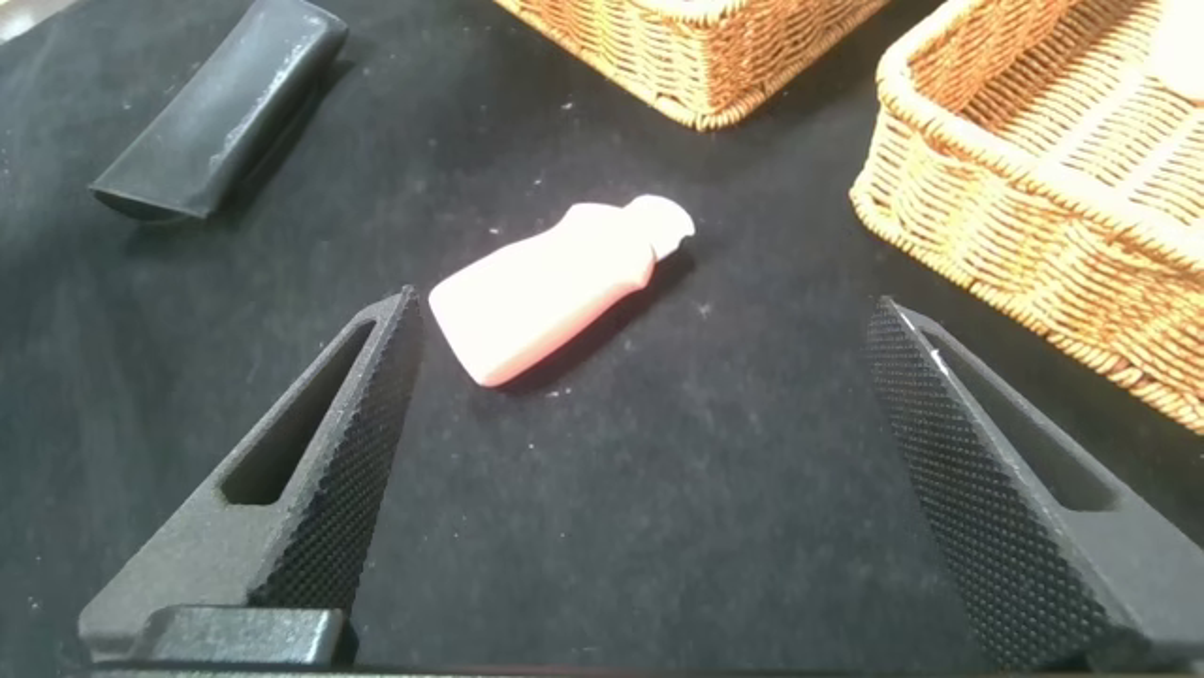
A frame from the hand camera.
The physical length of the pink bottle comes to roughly 4.6 in.
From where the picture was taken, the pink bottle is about 10.0 in away.
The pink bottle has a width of 1.8 in.
